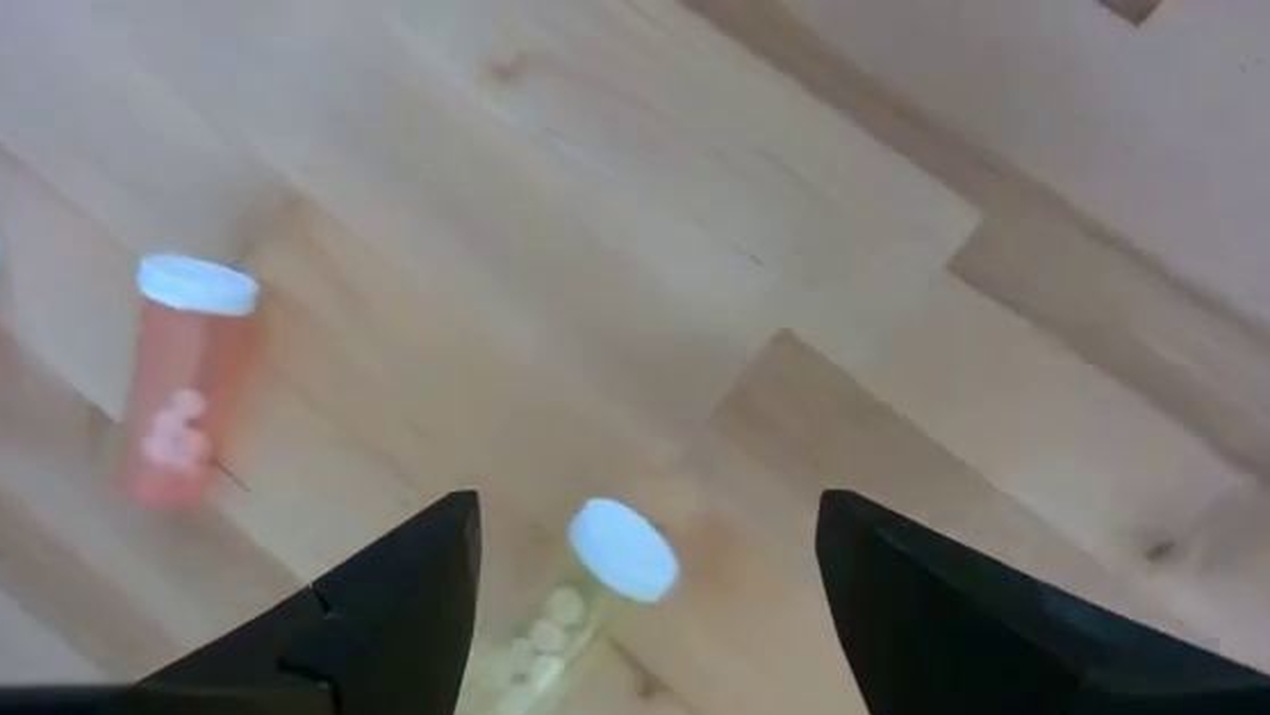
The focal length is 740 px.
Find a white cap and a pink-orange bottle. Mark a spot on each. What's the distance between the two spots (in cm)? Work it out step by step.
White cap: at (624, 549), depth ≈ 16.9 cm
Pink-orange bottle: at (199, 310), depth ≈ 18.0 cm
Offset across the image ≈ 11.8 cm
Depth offset = 18.0 - 16.9 = 1.1 cm
Straight-line distance = sqrt(offset across the image^2 + depth offset^2) = sqrt(11.8^2 + 1.1^2) = 11.9 cm
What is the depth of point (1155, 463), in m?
0.153
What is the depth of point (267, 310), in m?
0.197
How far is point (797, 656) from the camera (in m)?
0.177
